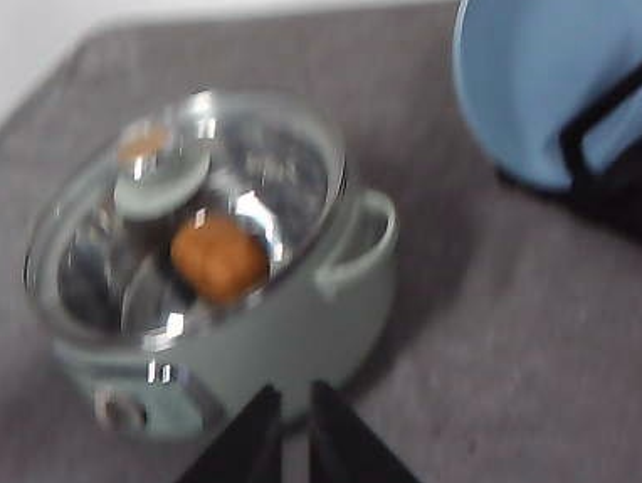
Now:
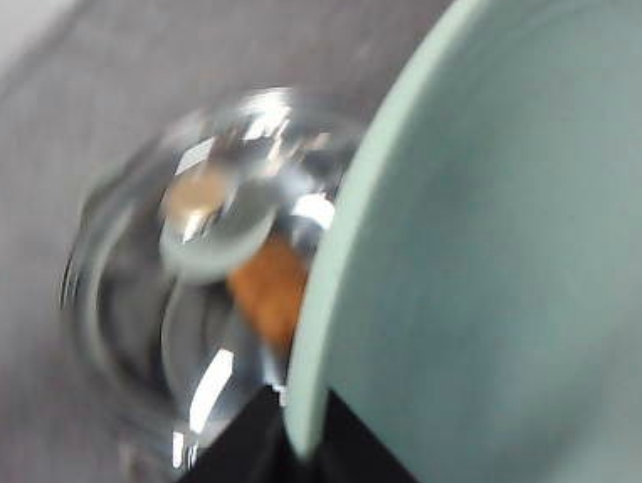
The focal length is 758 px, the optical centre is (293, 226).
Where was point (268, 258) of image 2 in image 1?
[212, 227]
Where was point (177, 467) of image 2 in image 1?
[150, 383]
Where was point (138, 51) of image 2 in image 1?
[66, 148]
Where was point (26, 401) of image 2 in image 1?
out of view
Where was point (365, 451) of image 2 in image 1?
on the gripper
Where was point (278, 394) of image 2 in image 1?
on the gripper
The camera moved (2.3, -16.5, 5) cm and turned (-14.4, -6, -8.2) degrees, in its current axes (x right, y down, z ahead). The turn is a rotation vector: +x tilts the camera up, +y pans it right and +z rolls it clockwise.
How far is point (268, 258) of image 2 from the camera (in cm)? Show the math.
In image 1: (212, 227)
Lens distortion: small
Without the rotation = (212, 227) rotated by (14.4, 6, 8.2) degrees = (305, 27)
Disparity in y = 27 - 258 = -231 px
Pixels from centre = 27 - 226 = -199 px
Depth = (focal length * move down - pixels from centre * move ahead) / disparity = (758 * (-16.5) - (-199) * 5) / (-231) = (-12507 - (-995)) / (-231) = -11512 / (-231) = 49.8 cm
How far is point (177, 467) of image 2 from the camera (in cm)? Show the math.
In image 1: (150, 383)
Lens distortion: small
Without the rotation = (150, 383) rotated by (14.4, 6, 8.2) degrees = (226, 174)
Disparity in y = 174 - 467 = -293 px
Pixels from centre = 174 - 226 = -52 px
Depth = (focal length * move down - pixels from centre * move ahead) / disparity = (758 * (-16.5) - (-52) * 5) / (-293) = (-12507 - (-260)) / (-293) = -12247 / (-293) = 41.8 cm
